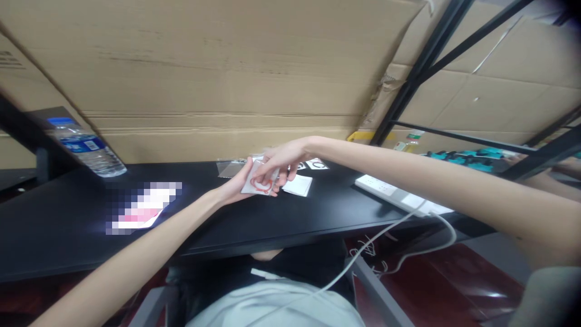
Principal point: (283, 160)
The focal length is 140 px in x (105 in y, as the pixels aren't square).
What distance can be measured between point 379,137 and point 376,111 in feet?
0.502

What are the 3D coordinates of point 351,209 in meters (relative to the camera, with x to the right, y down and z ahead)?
(0.181, 0.172, 0.370)

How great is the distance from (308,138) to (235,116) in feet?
1.257

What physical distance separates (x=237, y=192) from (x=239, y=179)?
0.045 meters

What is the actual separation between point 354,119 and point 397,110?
15.0 cm

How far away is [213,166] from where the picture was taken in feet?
1.689

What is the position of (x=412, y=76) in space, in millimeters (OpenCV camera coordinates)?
(418, -356, 450)

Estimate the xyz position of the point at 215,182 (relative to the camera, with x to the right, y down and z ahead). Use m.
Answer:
(-0.209, 0.090, 0.435)

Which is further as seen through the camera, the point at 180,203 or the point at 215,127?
the point at 215,127

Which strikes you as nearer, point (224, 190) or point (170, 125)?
point (224, 190)

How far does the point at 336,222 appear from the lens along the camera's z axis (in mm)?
336

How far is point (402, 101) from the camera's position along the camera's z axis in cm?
50.4

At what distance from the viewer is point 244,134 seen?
544mm

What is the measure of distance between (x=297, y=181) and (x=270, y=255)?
35.0cm

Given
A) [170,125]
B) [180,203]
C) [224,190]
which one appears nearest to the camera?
[224,190]

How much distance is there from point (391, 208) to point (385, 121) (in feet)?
1.410

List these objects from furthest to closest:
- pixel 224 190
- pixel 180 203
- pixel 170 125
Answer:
1. pixel 170 125
2. pixel 180 203
3. pixel 224 190

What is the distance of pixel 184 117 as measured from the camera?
470mm

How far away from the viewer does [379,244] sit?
2.982 feet

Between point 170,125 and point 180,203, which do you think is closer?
point 180,203

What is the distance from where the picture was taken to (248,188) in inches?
12.58

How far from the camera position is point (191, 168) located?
0.505 m

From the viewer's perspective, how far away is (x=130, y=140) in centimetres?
47.2
